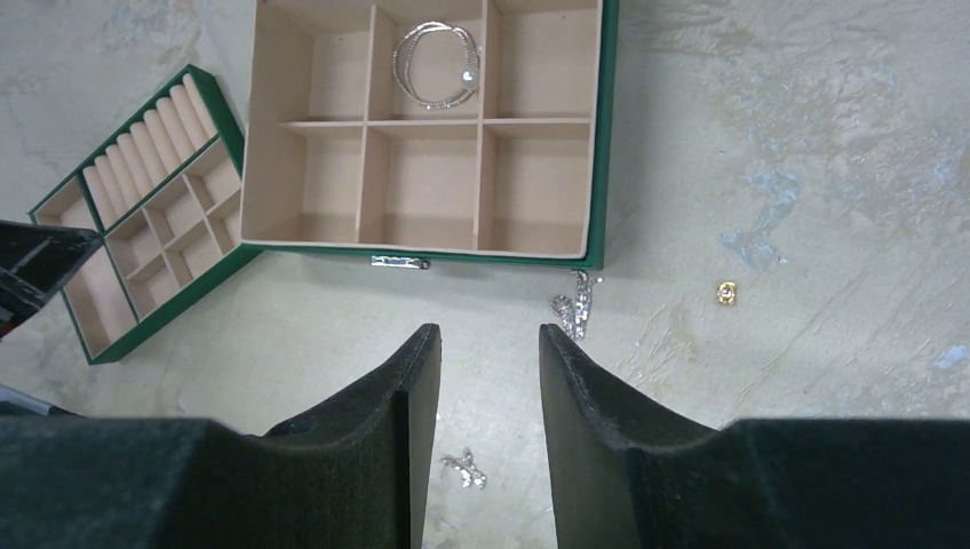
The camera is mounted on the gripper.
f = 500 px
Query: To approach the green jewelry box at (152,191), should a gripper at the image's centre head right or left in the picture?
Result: left
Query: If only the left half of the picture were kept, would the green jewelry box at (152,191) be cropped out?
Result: no
